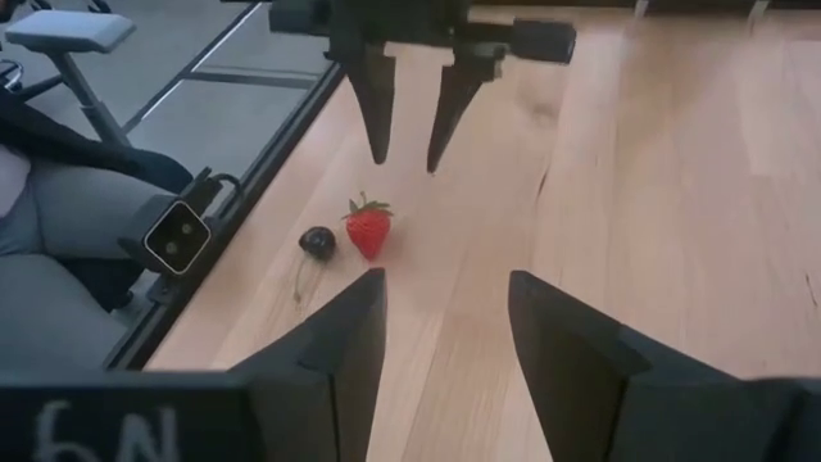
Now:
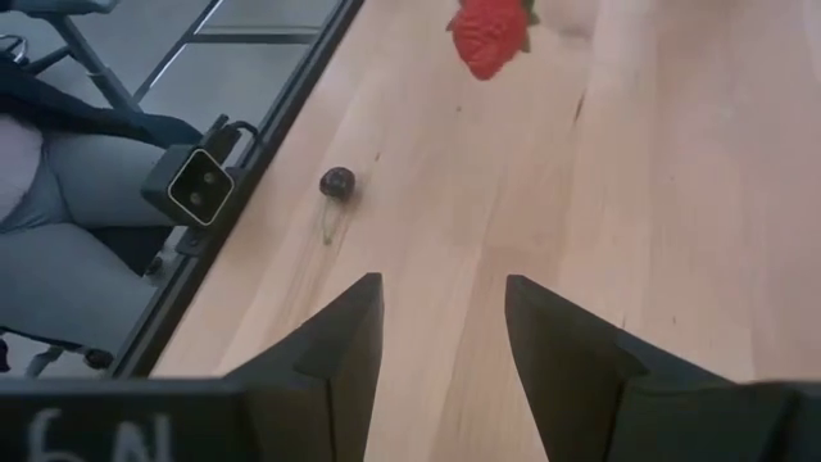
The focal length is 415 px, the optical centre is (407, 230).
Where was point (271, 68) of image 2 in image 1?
[263, 110]
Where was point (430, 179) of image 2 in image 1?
[401, 241]
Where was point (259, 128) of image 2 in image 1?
[241, 180]
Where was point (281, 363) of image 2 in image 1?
on the gripper
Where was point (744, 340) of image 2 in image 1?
hidden
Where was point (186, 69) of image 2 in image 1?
[180, 105]
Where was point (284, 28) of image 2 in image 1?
[280, 73]
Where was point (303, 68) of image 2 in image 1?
[289, 125]
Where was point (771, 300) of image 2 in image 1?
hidden
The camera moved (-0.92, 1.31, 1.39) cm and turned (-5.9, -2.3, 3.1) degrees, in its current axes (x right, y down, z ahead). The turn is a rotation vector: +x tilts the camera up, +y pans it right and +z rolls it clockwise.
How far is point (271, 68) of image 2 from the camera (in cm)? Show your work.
Match in image 1: (263, 110)
Lens distortion: small
Corrected for the turn = (263, 110) rotated by (5.9, 2.3, -3.1) degrees = (269, 72)
Shift in y = 72 − 68 = 4 px, too small to triangulate
Depth by eye ≈ 202.4 cm
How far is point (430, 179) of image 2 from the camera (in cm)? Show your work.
Match in image 1: (401, 241)
Lens distortion: small
Corrected for the turn = (401, 241) rotated by (5.9, 2.3, -3.1) degrees = (417, 198)
Shift in y = 198 − 179 = 19 px
Pixels from centre = 198 − 230 = -32 px
Depth = (focal length × move down − pixels from centre × move ahead) ÷ shift = (415 × 1.31 − (-32) × 1.39) ÷ 19 = (543.65 − (-44.48)) ÷ 19 = 588.13 ÷ 19 = 31.0 cm
